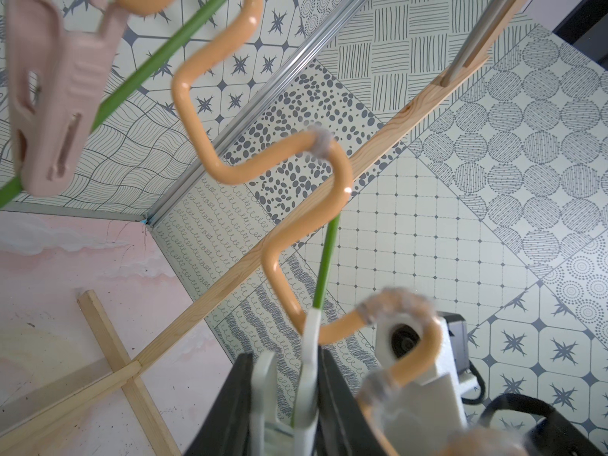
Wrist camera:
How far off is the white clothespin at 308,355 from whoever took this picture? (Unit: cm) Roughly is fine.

9

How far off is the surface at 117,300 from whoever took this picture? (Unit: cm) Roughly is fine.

43

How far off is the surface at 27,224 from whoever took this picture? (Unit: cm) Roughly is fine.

38

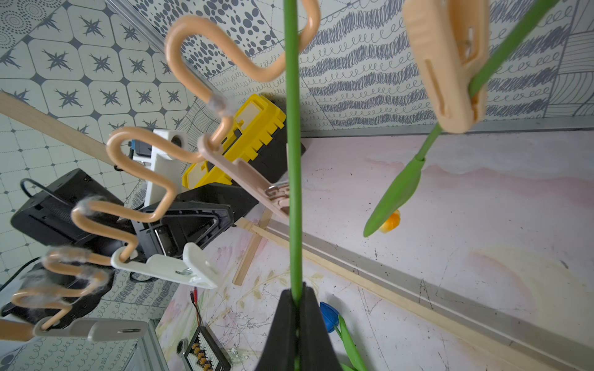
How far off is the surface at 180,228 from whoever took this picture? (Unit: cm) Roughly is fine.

21

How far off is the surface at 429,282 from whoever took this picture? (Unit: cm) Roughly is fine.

32

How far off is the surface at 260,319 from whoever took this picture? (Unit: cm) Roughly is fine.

46

